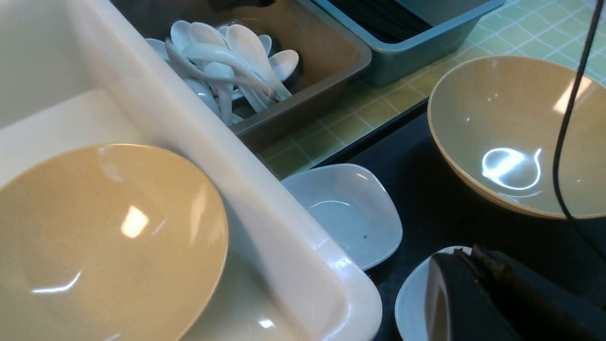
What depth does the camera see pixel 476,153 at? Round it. 50 cm.
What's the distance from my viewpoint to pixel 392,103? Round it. 58 cm.
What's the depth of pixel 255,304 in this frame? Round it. 41 cm.
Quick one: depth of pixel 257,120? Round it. 43 cm.
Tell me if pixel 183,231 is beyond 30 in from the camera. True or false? False.
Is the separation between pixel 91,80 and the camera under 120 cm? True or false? True.
